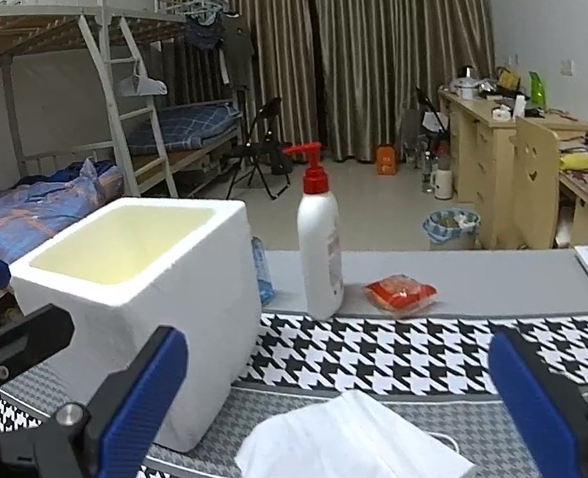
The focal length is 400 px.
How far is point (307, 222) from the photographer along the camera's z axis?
0.414 meters

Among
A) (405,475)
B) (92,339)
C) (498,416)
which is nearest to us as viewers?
(405,475)

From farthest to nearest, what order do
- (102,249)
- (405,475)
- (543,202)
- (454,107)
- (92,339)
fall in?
1. (454,107)
2. (543,202)
3. (102,249)
4. (92,339)
5. (405,475)

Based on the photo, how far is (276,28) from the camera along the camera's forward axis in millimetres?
3531

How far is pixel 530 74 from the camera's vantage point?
2.117 meters

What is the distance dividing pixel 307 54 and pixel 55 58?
92.53 inches

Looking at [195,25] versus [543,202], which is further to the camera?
[195,25]

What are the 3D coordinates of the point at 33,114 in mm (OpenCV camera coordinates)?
(-1925, -859, 2333)

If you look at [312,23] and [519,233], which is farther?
[312,23]

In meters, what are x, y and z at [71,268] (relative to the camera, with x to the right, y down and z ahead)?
(-0.226, 0.031, 0.356)

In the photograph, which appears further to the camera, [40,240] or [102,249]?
[40,240]

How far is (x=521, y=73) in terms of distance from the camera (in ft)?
8.029

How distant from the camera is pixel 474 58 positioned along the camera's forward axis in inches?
125.94

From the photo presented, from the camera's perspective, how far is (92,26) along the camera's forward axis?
1.774 m

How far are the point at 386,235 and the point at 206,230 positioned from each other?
6.930 ft

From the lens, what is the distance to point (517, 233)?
132.3 cm

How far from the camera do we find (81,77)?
9.119ft

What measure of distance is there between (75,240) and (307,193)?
250 millimetres

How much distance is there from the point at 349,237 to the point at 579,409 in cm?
233.0

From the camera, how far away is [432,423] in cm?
30.2

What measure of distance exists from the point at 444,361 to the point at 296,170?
3.559 meters

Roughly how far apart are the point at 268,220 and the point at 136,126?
5.607 ft

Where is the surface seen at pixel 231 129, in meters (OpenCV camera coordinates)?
(-0.610, -1.035, 3.670)
